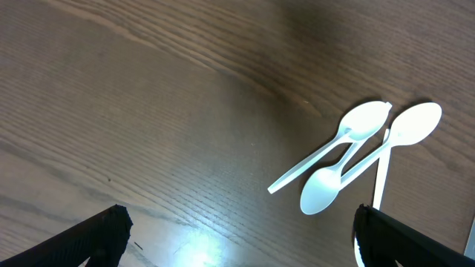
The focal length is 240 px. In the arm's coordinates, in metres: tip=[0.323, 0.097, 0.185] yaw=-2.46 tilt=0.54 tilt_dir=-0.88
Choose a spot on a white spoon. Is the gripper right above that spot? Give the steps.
White spoon: pixel (364, 121)
Going straight down, the gripper lands at: (238, 175)
Error right in the picture: about 0.150 m
Error up in the picture: about 0.066 m
Picture right, in the arm's axes = (cos(yaw), sin(yaw)) = (cos(-2.46), sin(-2.46)) = (-0.777, -0.630)
Picture up, in the arm's axes = (-sin(yaw), cos(yaw)) = (0.630, -0.777)
Move = error right * picture right + error up * picture up = 0.150 * (-0.777, -0.630) + 0.066 * (0.630, -0.777) = (-0.075, -0.146) m
Target = tip + move = (0.323, 0.097) + (-0.075, -0.146) = (0.248, -0.049) m
Length of the move = sqrt((-0.075)^2 + (-0.146)^2) = 0.164 m
Lined up (within 0.02 m)? 0.164 >= 0.02, so no
